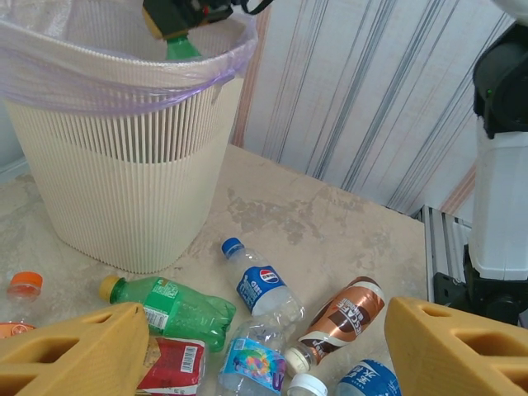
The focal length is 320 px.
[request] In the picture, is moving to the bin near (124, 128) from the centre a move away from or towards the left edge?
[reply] towards
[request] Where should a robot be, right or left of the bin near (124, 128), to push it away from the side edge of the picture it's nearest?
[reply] left
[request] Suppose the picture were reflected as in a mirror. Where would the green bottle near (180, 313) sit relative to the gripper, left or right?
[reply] right
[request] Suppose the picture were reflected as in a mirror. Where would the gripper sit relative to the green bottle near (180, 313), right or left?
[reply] left
